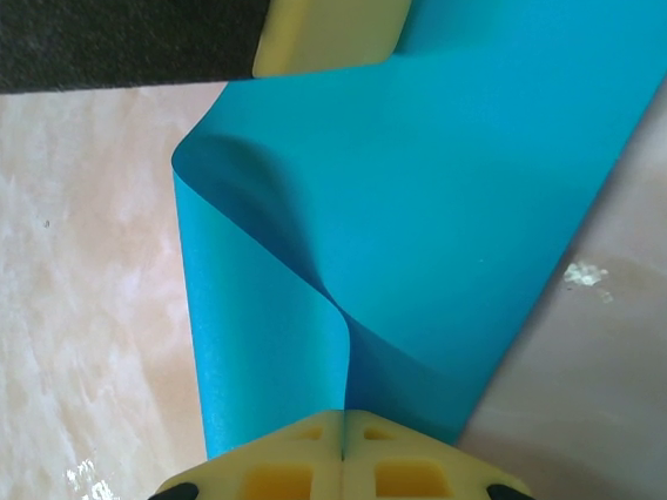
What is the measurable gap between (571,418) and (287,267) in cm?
6.3

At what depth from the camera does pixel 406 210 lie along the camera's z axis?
0.09 m

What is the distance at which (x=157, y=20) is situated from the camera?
0.175ft

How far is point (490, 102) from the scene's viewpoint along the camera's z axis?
8.1 cm

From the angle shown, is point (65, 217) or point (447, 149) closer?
point (447, 149)

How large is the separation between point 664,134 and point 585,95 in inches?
0.51

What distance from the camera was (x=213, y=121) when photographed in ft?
0.40

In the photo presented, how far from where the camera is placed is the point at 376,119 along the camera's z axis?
3.70 inches

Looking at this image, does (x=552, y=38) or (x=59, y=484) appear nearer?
(x=552, y=38)

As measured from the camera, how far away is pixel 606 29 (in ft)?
0.23

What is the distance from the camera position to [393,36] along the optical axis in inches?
3.45

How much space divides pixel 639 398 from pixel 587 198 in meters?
0.03

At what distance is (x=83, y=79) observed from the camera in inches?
2.11

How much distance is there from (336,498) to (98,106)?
0.17 meters

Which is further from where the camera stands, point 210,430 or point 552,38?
point 210,430

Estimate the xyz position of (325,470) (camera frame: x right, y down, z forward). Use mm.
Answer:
(-1, 32, 67)

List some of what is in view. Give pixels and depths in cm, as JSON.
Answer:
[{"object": "paper", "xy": [460, 184], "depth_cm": 8.4}]

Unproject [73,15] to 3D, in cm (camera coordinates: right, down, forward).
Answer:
(-2.8, -2.5, 5.0)
